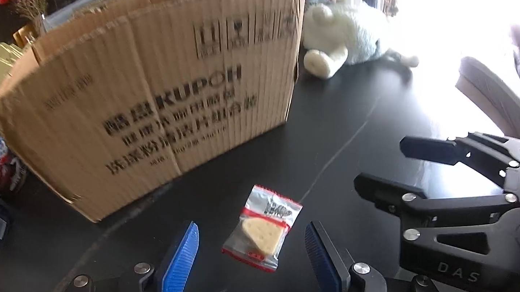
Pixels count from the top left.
Question: In the camera's image, would moving the cardboard box printed KUPOH straight to the right head it toward the white plush lamb?
Answer: yes

Question: Which way would a fan aimed from the white plush lamb at the small snack packet at pixel [269, 214] push the air, right or left as seen by the camera?
Answer: left

Question: From the viewpoint of someone facing the lens, which side is the cardboard box printed KUPOH on when compared to the small snack packet at pixel [269, 214], left or right?
Answer: right

Question: Moving straight at a fixed speed, which of the white plush lamb or the small snack packet at pixel [269, 214] would take the camera more seconds to touch?
Answer: the white plush lamb

